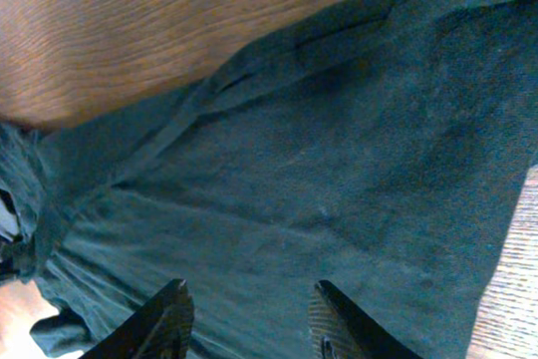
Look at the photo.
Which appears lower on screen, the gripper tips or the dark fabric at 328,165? The gripper tips.
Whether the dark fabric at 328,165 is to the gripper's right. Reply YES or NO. YES.
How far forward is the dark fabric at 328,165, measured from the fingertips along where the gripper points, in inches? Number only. 2.8
